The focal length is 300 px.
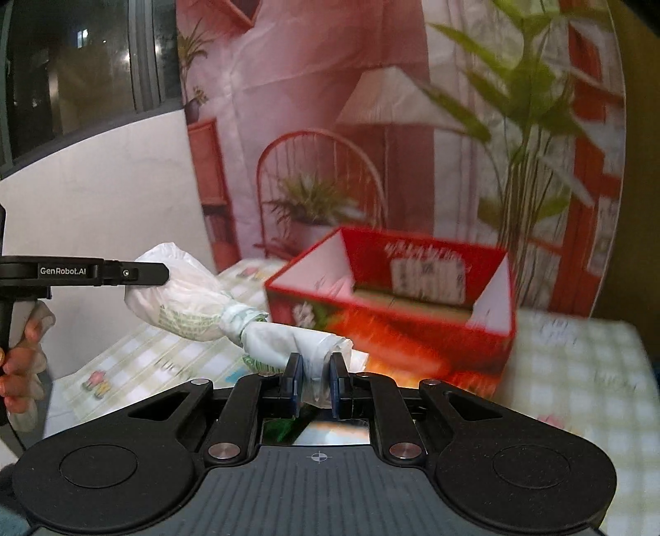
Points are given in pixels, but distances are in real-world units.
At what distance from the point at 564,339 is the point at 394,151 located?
50.1 cm

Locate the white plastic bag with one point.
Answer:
(197, 304)

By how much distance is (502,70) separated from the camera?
374 mm

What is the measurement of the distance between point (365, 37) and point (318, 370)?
2.231 ft

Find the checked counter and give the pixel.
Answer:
[578, 391]

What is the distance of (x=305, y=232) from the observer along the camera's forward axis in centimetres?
86.4

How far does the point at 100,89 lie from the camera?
893 mm

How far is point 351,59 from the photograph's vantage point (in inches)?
21.07

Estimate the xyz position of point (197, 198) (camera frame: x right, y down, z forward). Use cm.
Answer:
(-49.9, -37.9, 120.6)

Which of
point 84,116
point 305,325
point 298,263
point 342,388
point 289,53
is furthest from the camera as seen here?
point 84,116

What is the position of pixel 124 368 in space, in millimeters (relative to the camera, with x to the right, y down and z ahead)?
(-345, 147, 468)

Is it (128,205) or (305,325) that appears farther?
(128,205)

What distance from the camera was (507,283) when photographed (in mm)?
357

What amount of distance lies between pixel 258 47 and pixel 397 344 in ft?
2.686

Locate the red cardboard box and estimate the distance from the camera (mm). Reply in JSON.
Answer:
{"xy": [396, 313], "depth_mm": 318}

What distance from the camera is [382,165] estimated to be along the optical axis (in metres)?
0.629

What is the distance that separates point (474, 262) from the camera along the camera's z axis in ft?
1.511

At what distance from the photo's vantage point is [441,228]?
616mm

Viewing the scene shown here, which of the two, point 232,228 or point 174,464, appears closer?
point 174,464

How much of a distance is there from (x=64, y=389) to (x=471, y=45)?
1.004 metres
